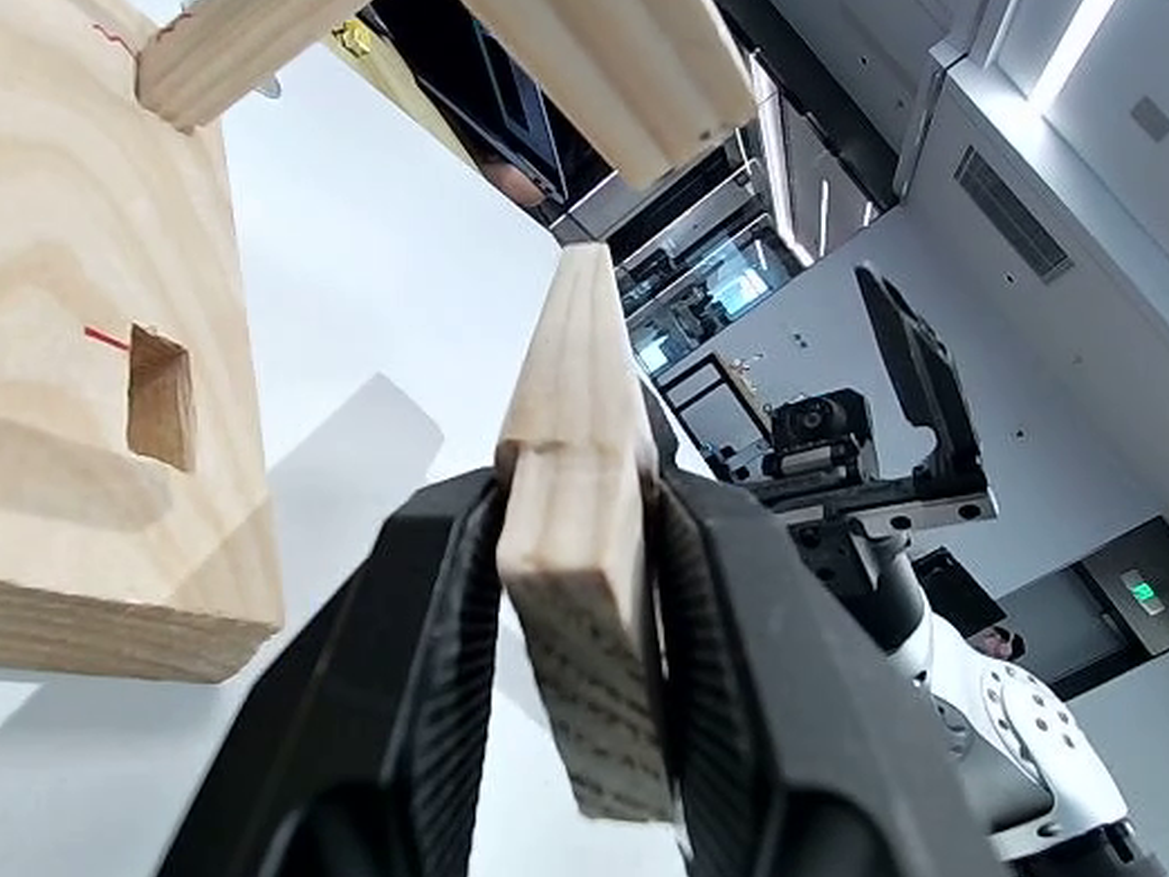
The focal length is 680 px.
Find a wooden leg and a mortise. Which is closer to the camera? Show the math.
Wooden leg: pixel (575, 449), depth: about 8.9 cm
Mortise: pixel (162, 389), depth: about 15.3 cm
Depths: 8.9 < 15.3
Closer to the camera: wooden leg
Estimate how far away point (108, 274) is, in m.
0.15
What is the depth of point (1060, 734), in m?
0.28
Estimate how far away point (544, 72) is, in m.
0.12
